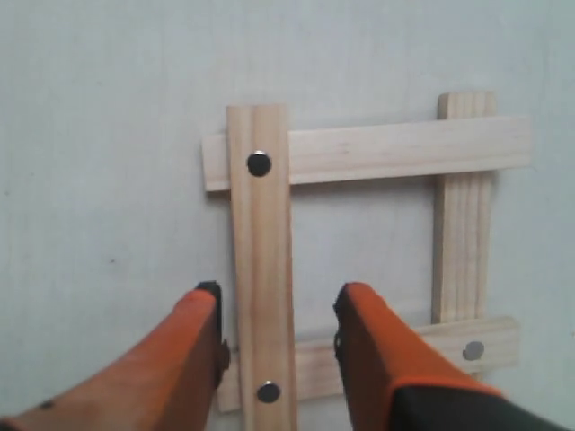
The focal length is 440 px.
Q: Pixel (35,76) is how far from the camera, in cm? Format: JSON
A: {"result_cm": 13.0}
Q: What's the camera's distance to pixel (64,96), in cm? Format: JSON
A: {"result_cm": 13.2}
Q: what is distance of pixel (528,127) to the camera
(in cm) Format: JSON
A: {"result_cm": 15.0}
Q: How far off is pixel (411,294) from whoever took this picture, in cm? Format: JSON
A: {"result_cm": 16.6}
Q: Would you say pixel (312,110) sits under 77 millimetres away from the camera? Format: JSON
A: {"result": false}
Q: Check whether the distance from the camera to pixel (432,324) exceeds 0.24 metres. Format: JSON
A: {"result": false}
